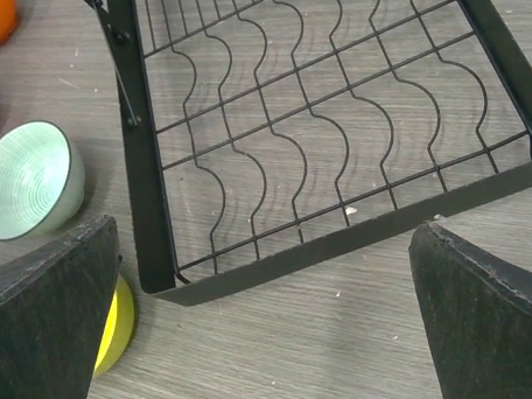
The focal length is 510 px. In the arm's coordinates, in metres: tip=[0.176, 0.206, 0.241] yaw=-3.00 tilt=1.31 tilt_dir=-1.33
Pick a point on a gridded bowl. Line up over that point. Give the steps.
Gridded bowl: at (27, 189)
Where the gripper would land: (394, 325)
Gap right in the image: about -0.318 m
Gap up in the image: about 0.133 m
Image right, in the arm's axes = (cos(yaw), sin(yaw)) = (cos(-3.00), sin(-3.00)) = (-0.990, -0.141)
Image up, in the arm's axes = (-sin(yaw), cos(yaw)) = (0.141, -0.990)
Move = gap right * image right + gap up * image up = -0.318 * (-0.990, -0.141) + 0.133 * (0.141, -0.990) = (0.334, -0.087) m
New position = tip + move = (0.176, 0.206) + (0.334, -0.087) = (0.510, 0.119) m
Length of the move = sqrt(0.334^2 + (-0.087)^2) = 0.345 m
Lined up before the move (within 0.02 m)? 0.345 >= 0.02, so no
